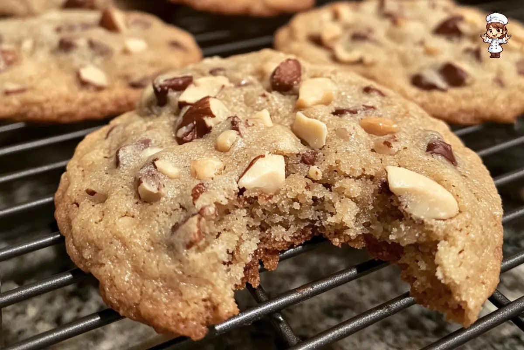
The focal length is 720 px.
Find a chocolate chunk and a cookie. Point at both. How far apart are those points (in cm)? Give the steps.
Chocolate chunk: pixel (194, 121), depth ≈ 14.4 cm
Cookie: pixel (272, 191), depth ≈ 13.4 cm
Difference across the image ≈ 2.1 cm
Depth difference = 14.4 - 13.4 = 1.0 cm
Straight-line distance = sqrt(difference across the image^2 + depth difference^2) = sqrt(2.1^2 + 1.0^2) = 2.3 cm
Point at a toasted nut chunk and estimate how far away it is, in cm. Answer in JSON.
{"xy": [421, 194], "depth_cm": 13.0}
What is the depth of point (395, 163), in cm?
13.7
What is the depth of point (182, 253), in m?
0.13
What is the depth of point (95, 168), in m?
0.14
